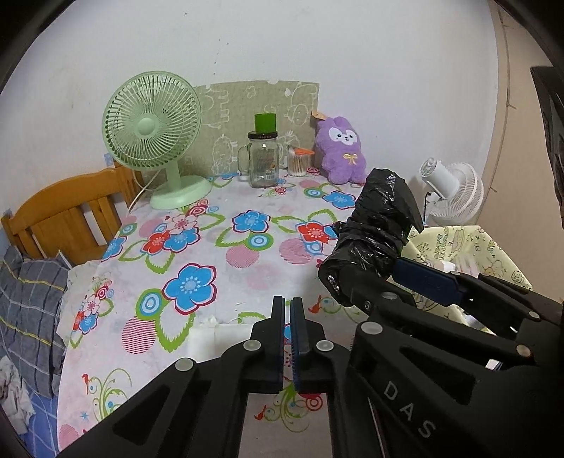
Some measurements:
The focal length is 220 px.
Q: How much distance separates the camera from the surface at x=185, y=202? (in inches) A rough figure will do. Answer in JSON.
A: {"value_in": 19}
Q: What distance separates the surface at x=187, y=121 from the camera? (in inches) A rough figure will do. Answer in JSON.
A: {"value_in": 13}
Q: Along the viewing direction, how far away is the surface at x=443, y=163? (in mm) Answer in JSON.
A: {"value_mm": 762}
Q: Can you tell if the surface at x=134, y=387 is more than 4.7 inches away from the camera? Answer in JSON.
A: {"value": true}
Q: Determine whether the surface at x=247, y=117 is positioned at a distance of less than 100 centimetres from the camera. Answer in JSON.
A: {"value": true}
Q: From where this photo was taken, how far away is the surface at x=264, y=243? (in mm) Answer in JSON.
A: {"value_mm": 365}
